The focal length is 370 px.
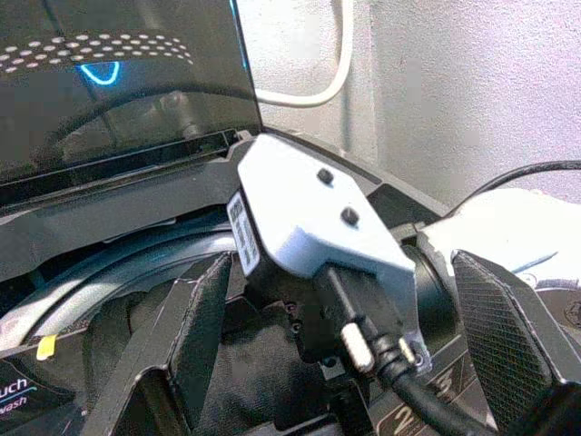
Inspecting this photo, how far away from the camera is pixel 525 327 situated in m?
0.075

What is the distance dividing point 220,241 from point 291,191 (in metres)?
0.456

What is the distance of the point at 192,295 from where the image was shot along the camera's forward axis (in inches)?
3.31

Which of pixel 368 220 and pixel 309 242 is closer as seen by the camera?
pixel 309 242

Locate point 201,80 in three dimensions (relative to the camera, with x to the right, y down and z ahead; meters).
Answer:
(-0.125, -0.182, 0.497)

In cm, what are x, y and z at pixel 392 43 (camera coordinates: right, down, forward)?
(20.0, -35.0, 74.8)

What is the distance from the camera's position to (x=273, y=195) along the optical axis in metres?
0.117

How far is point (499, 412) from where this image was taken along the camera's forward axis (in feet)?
0.268

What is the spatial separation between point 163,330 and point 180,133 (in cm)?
47.3

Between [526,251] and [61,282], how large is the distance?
51.3 centimetres

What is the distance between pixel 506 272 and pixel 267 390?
0.455 ft

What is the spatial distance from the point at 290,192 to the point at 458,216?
0.348 feet

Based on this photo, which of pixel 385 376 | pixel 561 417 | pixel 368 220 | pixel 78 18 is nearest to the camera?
pixel 561 417

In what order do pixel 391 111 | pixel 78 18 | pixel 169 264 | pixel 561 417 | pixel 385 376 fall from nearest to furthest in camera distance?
pixel 561 417 → pixel 385 376 → pixel 78 18 → pixel 169 264 → pixel 391 111

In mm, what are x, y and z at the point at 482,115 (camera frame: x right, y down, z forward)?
(317, -167, 618)

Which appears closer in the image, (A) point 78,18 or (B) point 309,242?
(B) point 309,242

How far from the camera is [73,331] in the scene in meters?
0.210

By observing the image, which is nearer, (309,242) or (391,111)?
(309,242)

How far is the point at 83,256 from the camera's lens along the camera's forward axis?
490 mm

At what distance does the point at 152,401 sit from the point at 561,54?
2.081 ft

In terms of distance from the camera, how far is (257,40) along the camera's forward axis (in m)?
0.665

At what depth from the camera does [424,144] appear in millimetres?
747

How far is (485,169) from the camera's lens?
641mm
